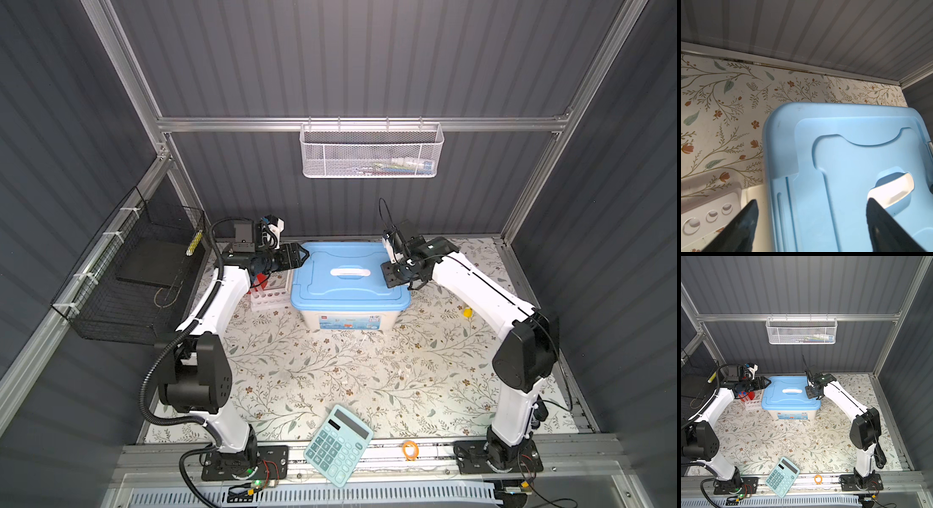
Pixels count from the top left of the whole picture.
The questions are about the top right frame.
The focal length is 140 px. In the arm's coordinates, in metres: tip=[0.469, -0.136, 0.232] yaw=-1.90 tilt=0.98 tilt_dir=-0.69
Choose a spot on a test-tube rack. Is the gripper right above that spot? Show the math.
Test-tube rack: pixel (701, 207)
Spot straight below the gripper: (791, 204)
Offset right in the picture ~ -0.078 m
Offset up in the picture ~ -0.007 m
Picture right, in the arm's axes = (cos(yaw), sin(yaw)) = (cos(-1.90), sin(-1.90)) = (-0.323, -0.946)
Picture up, in the arm's axes = (-sin(yaw), cos(yaw)) = (0.946, -0.323)
Move = offset right * picture right + offset up * picture up = -0.078 * (-0.323, -0.946) + (-0.007) * (0.946, -0.323) = (0.019, 0.076) m
Goal = tip + move = (0.469, -0.136) + (0.019, 0.076) = (0.488, -0.060) m
Length of the move = sqrt(0.019**2 + 0.076**2) = 0.078 m
Lined up (within 0.02 m)? 0.078 >= 0.02, so no
